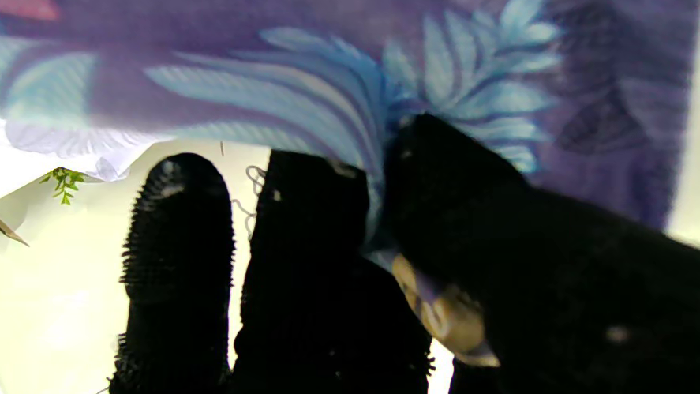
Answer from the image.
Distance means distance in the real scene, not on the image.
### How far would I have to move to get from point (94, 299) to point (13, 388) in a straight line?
17.0 cm.

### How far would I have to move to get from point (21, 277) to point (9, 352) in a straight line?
10.6 cm.

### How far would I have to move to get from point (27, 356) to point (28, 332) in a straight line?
3.4 cm.

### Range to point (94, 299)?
58.4 cm.

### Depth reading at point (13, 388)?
58.1 cm.

